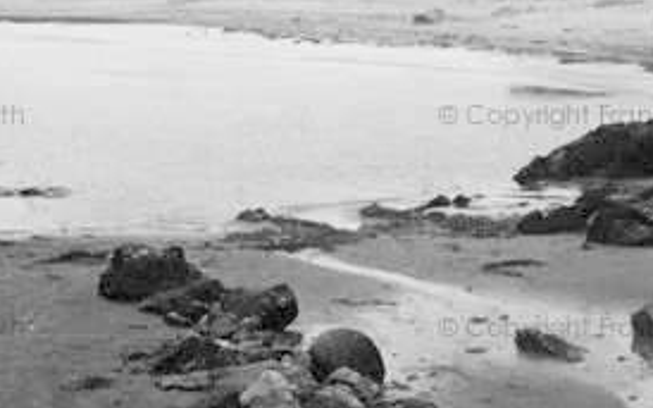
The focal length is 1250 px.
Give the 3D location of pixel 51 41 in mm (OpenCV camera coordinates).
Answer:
(-14232, -8360, 63559)

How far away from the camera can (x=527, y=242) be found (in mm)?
18312

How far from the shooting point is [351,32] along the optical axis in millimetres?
65201

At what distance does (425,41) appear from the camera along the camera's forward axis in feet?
193

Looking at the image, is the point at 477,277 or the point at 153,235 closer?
the point at 477,277

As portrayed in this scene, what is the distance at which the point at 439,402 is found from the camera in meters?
11.3

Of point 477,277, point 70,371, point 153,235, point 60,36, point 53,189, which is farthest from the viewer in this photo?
point 60,36

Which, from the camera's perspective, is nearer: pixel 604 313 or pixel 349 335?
pixel 349 335

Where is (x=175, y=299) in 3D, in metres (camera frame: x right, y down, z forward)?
(-1.69, 1.06, 13.94)

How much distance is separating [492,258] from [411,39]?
143ft

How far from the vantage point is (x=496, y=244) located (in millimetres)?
18294

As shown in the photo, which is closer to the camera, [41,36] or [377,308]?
[377,308]

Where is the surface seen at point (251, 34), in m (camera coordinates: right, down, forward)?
(-4.07, -9.17, 67.09)

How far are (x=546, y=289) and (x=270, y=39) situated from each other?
1952 inches

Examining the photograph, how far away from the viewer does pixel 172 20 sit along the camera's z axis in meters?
76.5

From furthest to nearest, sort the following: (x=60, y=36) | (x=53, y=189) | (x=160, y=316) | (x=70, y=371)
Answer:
(x=60, y=36), (x=53, y=189), (x=160, y=316), (x=70, y=371)

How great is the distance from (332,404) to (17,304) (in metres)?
5.26

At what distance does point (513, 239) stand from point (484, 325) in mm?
4875

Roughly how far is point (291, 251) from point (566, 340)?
564 centimetres

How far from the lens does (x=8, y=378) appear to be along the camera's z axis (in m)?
11.2

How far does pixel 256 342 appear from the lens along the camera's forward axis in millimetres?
12567

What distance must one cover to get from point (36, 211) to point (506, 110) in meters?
16.1

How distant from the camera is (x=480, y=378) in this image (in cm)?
1194
